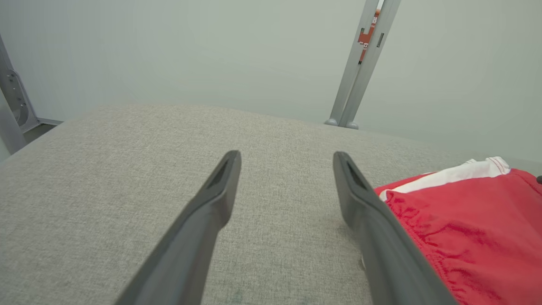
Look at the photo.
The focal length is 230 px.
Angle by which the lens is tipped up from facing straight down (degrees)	54 degrees
